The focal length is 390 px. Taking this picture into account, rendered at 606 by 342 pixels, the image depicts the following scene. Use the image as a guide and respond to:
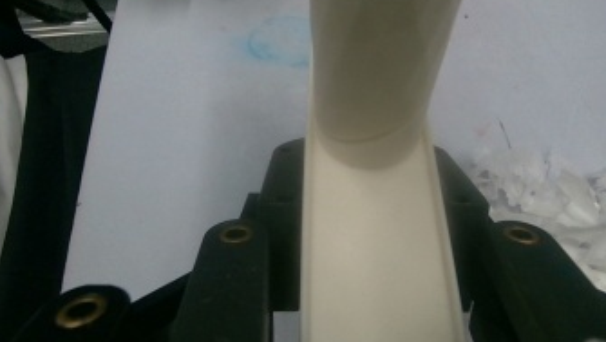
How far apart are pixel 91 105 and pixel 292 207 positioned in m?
0.20

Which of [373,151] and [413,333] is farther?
[373,151]

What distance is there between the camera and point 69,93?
23.9 centimetres

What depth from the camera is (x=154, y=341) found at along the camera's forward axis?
0.218ft

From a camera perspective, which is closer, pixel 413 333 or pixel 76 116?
pixel 413 333

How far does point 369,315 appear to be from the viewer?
6.8cm

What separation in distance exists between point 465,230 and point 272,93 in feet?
0.49

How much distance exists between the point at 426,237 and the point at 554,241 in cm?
2.2

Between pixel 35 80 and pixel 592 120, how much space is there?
311 mm

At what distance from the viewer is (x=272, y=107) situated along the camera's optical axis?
205mm

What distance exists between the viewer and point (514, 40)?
232 millimetres

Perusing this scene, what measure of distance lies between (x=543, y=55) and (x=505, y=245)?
0.21m

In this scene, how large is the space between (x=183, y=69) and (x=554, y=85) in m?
0.21

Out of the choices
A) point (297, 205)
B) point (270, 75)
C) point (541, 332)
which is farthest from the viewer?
point (270, 75)

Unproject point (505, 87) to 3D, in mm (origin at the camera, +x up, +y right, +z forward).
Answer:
(46, 113, 212)

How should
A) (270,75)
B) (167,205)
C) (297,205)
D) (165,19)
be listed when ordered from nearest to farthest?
(297,205)
(167,205)
(270,75)
(165,19)

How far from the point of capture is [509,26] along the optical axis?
24.0 cm

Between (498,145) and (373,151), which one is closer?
(373,151)

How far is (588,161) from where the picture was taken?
18.5 centimetres

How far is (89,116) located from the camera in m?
0.23

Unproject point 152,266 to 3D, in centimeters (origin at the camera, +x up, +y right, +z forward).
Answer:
(-3.9, -6.0, 16.2)

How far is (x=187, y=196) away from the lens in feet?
0.59

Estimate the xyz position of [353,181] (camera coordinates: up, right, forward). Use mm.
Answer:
(-2, 11, 85)
